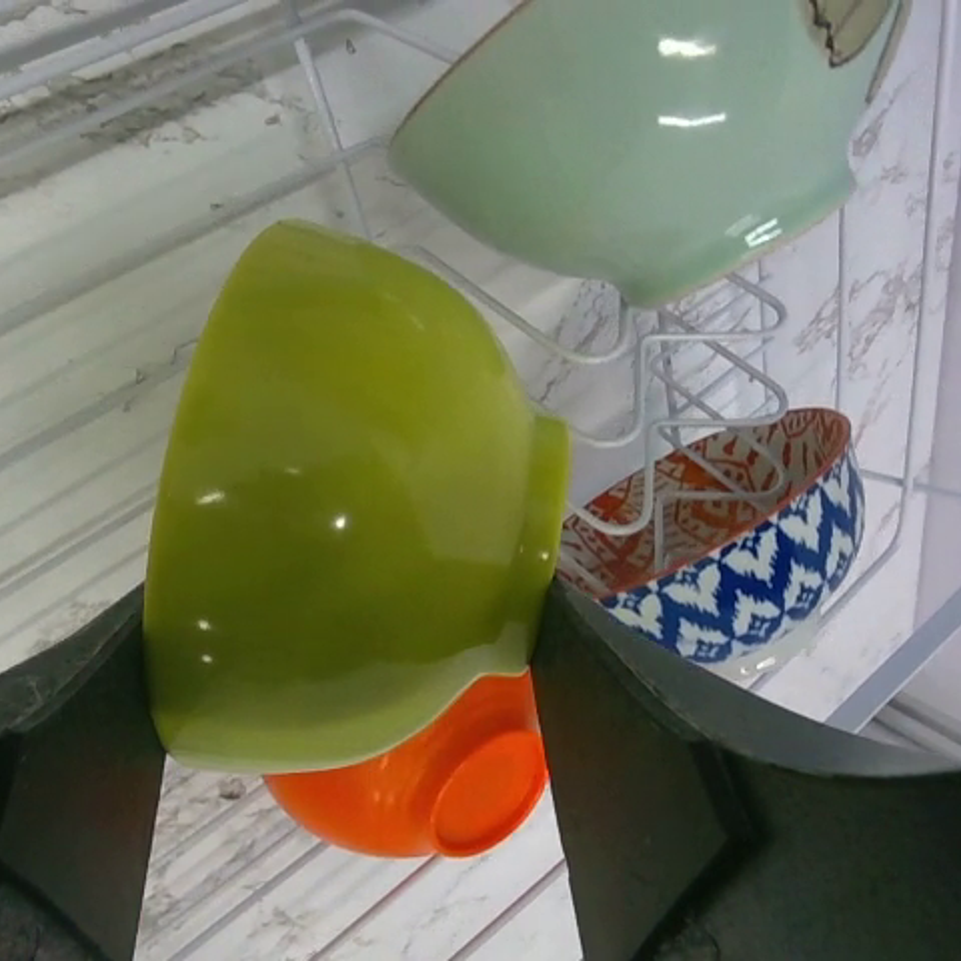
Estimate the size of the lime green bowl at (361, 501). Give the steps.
Real size ≈ 8.4 cm
Edge pixels: (308, 770), (409, 263)
Apparent size = √((409 − 308)² + (770 − 263)²) = 517 px
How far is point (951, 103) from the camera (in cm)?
38.4
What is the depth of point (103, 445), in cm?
22.5
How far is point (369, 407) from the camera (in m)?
0.112
